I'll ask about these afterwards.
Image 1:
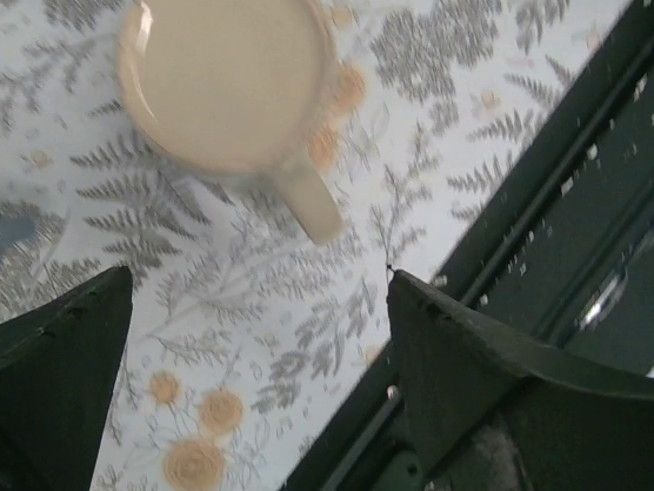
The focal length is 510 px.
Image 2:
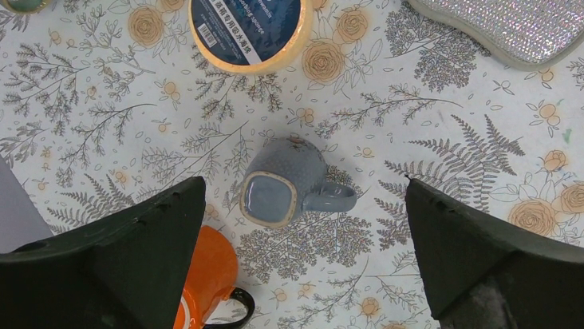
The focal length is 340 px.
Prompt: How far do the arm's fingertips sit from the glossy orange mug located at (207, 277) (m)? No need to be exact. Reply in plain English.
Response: The Euclidean distance from the gripper fingertips to the glossy orange mug located at (207, 277) is 0.21 metres.

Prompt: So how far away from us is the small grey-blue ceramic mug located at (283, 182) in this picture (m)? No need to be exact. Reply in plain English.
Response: Relative to the camera, the small grey-blue ceramic mug located at (283, 182) sits at a depth of 0.25 metres.

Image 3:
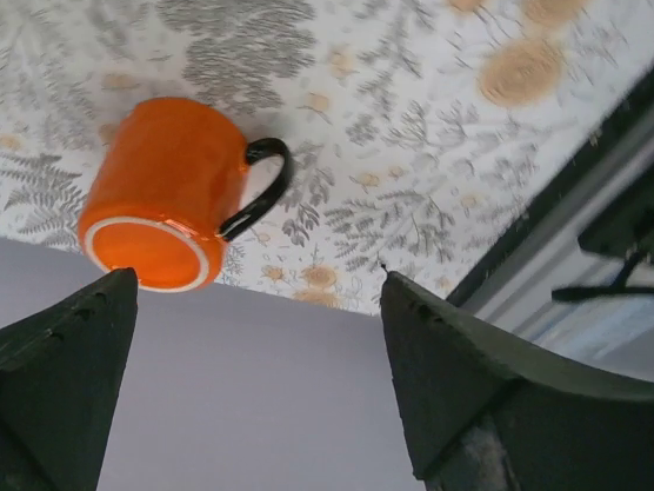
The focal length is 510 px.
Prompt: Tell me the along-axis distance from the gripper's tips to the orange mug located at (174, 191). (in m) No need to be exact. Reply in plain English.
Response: In the gripper's forward direction, the gap from the tips to the orange mug located at (174, 191) measures 0.09 metres.

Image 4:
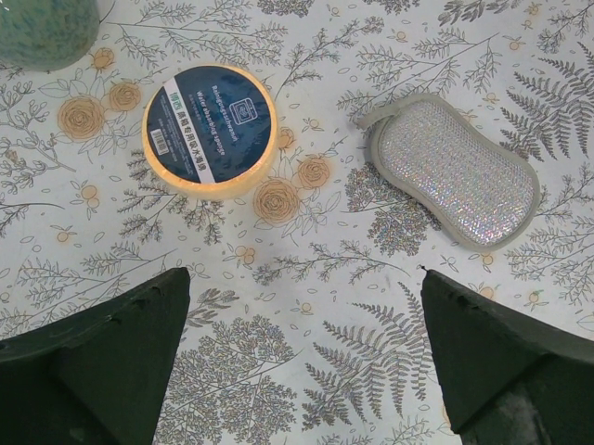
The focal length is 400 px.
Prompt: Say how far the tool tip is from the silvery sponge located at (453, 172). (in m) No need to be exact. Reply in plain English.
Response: The silvery sponge located at (453, 172) sits 0.23 metres from the gripper's fingertips.

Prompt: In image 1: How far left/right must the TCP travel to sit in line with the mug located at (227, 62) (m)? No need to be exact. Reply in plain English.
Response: The left/right gap between the gripper fingers and the mug located at (227, 62) measures 0.01 metres to the left.

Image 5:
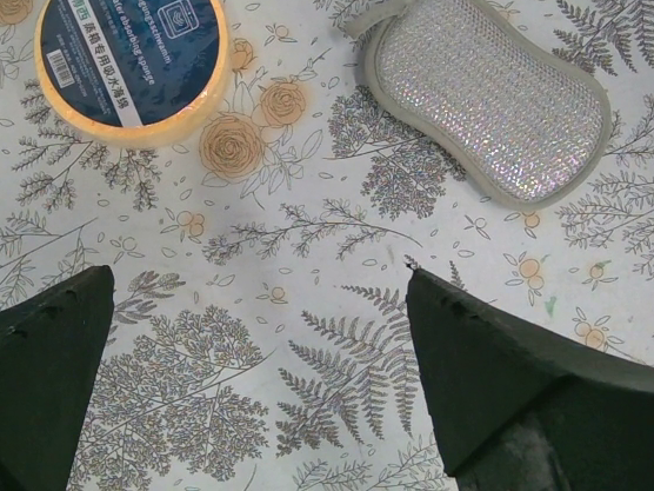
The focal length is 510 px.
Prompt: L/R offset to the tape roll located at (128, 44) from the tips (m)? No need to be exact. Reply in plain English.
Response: The lateral shift required before the jaws line up with the tape roll located at (128, 44) is 0.07 metres to the left.

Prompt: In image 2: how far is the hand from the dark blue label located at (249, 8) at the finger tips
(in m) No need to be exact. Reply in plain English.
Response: From the fingertips, the distance to the dark blue label located at (249, 8) comes to 0.19 metres.

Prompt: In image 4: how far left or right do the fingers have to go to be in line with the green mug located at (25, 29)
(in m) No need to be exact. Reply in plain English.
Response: With respect to the gripper tips, the lateral displacement of the green mug located at (25, 29) is 0.20 metres to the left.

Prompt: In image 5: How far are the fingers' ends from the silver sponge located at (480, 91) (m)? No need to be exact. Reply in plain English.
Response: Measured at the fingertips, my distance to the silver sponge located at (480, 91) is 0.21 metres.

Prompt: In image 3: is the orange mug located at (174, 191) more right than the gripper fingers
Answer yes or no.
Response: no

